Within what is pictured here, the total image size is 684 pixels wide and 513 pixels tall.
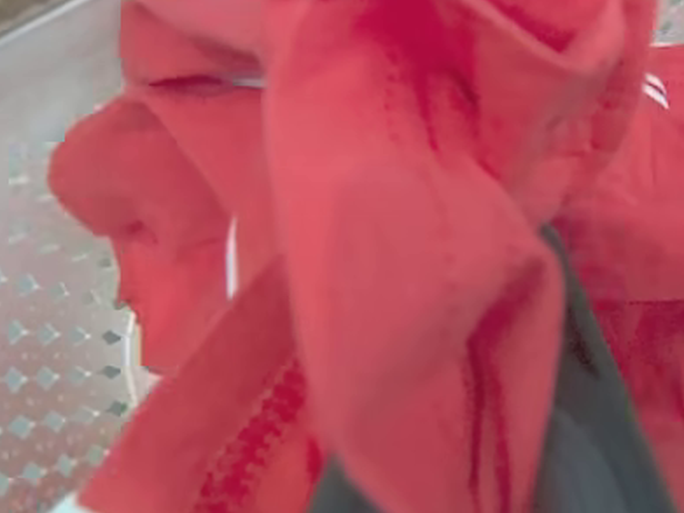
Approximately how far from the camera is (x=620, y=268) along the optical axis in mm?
149

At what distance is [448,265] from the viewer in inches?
2.91

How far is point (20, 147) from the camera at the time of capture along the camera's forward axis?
217 mm

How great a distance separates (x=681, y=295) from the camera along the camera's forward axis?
14.5cm

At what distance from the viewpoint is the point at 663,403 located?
15.9cm

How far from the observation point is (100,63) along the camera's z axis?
0.209m

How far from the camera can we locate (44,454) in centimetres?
24.8

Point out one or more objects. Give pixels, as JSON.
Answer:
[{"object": "red clothing", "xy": [425, 144]}]
